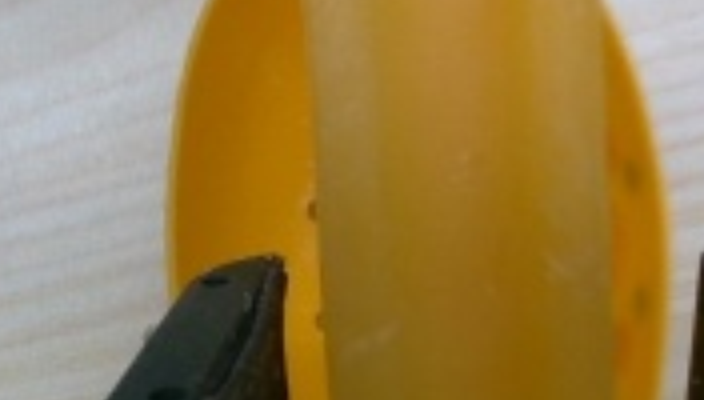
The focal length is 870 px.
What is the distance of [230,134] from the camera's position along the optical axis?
0.150m

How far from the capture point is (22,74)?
194 mm

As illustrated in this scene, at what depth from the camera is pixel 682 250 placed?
0.638ft

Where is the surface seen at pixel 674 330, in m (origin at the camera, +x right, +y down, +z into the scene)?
(0.074, 0.030, 0.194)

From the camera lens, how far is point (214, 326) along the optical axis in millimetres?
86

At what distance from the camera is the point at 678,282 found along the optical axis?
194 mm

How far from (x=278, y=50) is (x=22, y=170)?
7.2 cm

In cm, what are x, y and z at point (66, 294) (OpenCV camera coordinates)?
(-6.0, 2.0, 18.8)

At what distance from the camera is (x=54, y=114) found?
0.193m

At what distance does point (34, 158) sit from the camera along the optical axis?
0.629 ft

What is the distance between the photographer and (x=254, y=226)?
15.6 cm

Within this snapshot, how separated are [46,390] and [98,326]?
1.7 cm

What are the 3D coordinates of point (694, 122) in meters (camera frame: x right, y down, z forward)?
(0.080, -0.018, 0.198)

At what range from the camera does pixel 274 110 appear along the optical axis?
15.5 centimetres

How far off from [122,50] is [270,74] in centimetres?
5.6
